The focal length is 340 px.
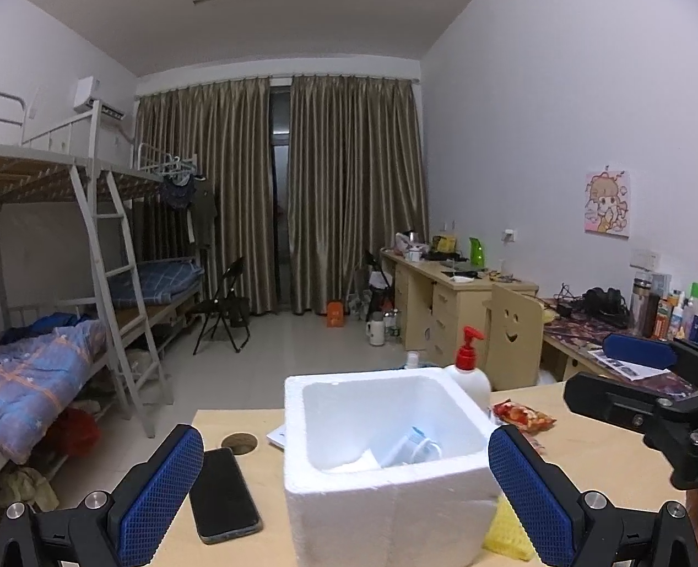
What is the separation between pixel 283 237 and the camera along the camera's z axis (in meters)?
3.75

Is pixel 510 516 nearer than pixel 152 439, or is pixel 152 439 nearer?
pixel 510 516

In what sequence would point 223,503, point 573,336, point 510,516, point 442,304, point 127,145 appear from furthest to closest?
point 127,145
point 442,304
point 573,336
point 223,503
point 510,516

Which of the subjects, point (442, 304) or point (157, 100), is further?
point (157, 100)

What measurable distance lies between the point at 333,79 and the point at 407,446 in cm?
389.3

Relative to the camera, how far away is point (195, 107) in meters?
3.17

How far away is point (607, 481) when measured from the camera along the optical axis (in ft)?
1.04

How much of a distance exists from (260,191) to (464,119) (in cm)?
215.3

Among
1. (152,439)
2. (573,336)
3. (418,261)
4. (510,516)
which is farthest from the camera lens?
(418,261)

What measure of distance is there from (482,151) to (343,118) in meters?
1.71

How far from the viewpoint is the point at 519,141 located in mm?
1850

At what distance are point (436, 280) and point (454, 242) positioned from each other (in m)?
1.09

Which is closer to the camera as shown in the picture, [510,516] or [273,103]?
[510,516]

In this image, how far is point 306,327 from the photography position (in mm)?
3300

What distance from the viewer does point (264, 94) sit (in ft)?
10.72

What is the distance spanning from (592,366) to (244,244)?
3.37 meters

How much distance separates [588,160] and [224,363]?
8.917ft

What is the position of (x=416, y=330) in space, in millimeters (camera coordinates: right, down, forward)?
(539, 370, 2642)

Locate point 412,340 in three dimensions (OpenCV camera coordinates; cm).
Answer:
(51.4, 45.4, 266.3)

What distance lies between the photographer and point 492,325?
1273mm

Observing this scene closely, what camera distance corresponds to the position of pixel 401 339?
9.313ft

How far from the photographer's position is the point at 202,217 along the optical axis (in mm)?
3156

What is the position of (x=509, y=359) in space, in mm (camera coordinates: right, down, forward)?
(587, 262, 1115)
